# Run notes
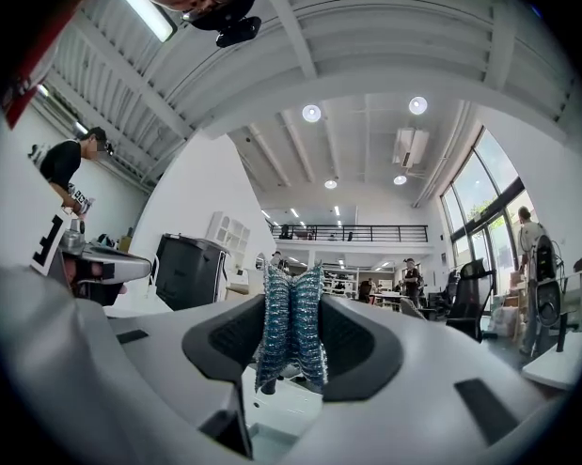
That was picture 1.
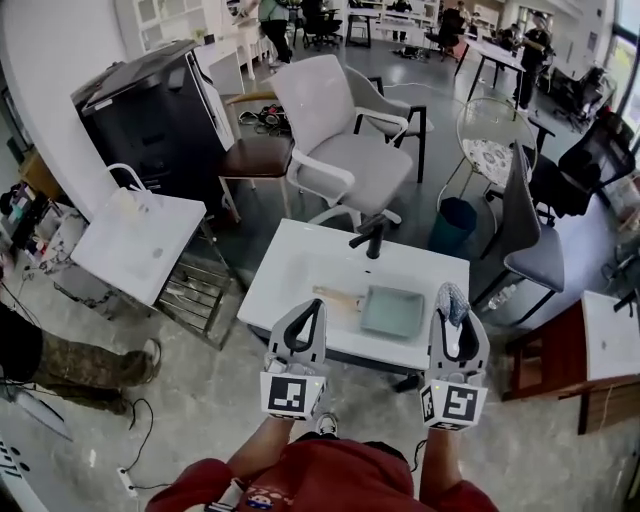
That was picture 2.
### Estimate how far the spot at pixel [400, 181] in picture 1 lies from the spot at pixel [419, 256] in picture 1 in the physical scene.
9.8 feet.

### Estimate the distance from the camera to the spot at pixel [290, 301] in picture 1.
0.3 feet.

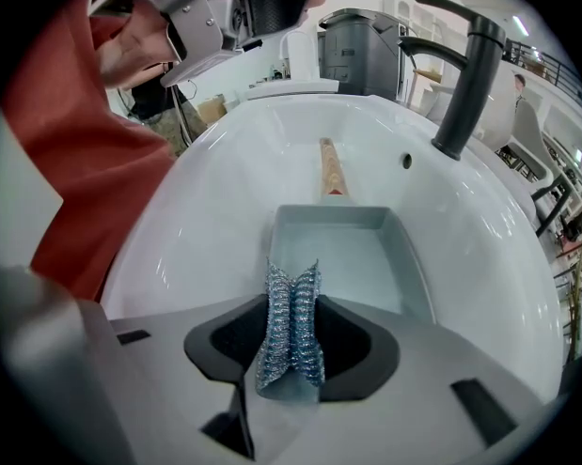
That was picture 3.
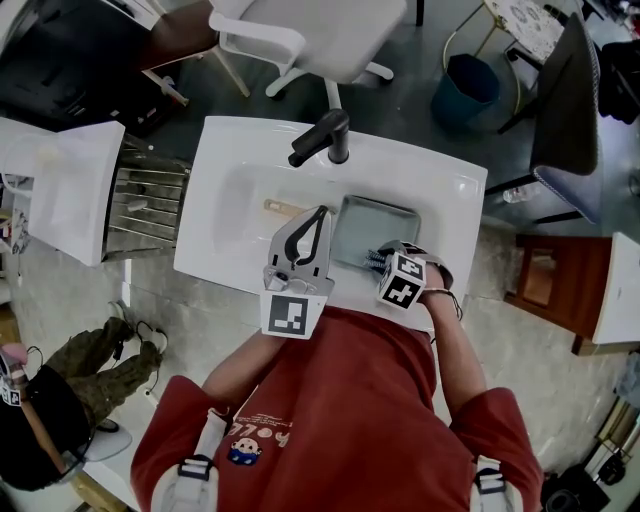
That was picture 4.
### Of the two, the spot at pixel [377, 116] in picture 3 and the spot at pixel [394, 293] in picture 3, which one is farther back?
The spot at pixel [377, 116] in picture 3.

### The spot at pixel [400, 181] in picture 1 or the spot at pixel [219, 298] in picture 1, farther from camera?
The spot at pixel [400, 181] in picture 1.

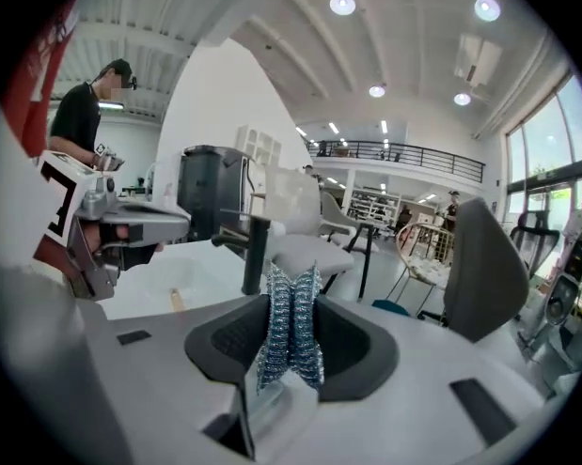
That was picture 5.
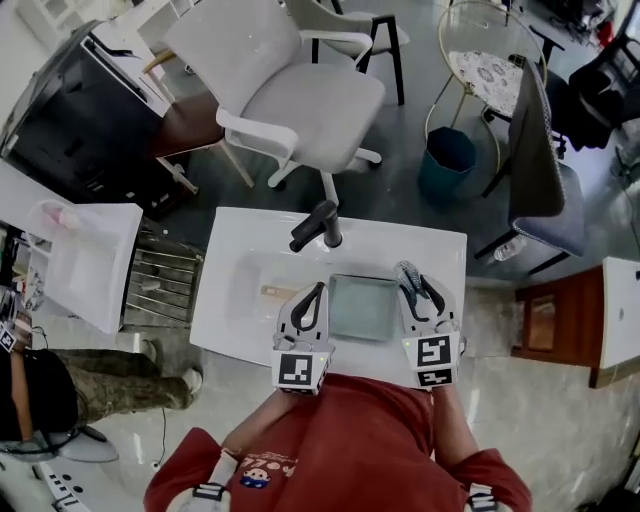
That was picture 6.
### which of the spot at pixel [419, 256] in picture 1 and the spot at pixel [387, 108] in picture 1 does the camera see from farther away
The spot at pixel [419, 256] in picture 1.

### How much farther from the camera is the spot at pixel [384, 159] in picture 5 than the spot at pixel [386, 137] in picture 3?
13.0 feet.

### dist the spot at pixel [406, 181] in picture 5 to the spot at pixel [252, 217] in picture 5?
18.8 feet.

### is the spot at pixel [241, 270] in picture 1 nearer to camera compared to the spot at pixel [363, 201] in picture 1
Yes.

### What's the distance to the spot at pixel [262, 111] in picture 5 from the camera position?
7.4 feet.

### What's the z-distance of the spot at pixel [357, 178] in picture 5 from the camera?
17.2 feet.

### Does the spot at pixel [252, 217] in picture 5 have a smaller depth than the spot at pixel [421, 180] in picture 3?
No.

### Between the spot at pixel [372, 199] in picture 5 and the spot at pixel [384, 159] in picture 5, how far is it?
5.0 feet.

